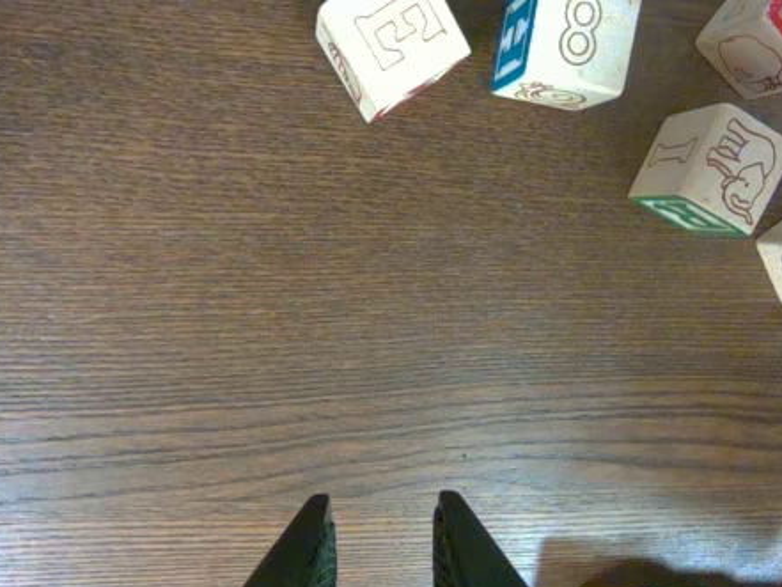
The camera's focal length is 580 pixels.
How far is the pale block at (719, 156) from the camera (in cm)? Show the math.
True span ≈ 3.9 cm
Opposite edges: (683, 226), (742, 112)
Span in the image = √((742 - 683)² + (226 - 112)²) = 128 px
Distance from the camera = focal length × true span / span in the image = 580 × 3.9 / 128 = 17.7 cm
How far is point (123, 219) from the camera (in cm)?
17.9
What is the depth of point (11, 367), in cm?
18.1
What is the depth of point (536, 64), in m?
0.161
